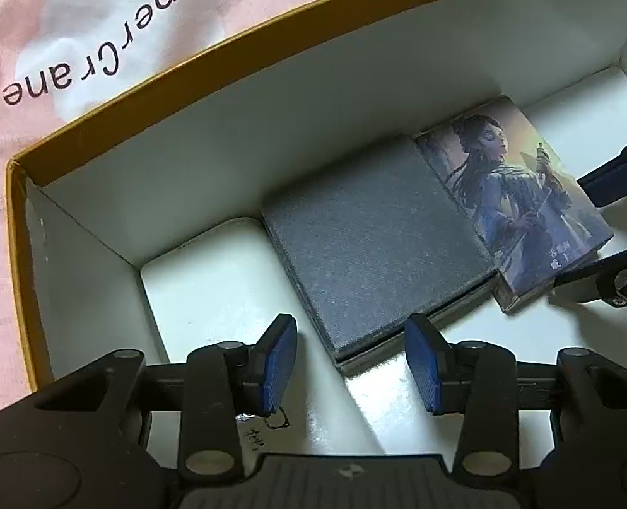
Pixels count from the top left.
point (413, 448) distance from lens: 18 cm.
point (364, 113) camera distance: 18 cm.
dist point (364, 113) to point (268, 386): 11 cm.
point (489, 389) depth: 8 cm.
point (268, 386) distance from viewpoint: 11 cm.
depth order point (415, 436) vs point (547, 129) - farther: Point (547, 129).
estimated depth of point (409, 193): 19 cm.
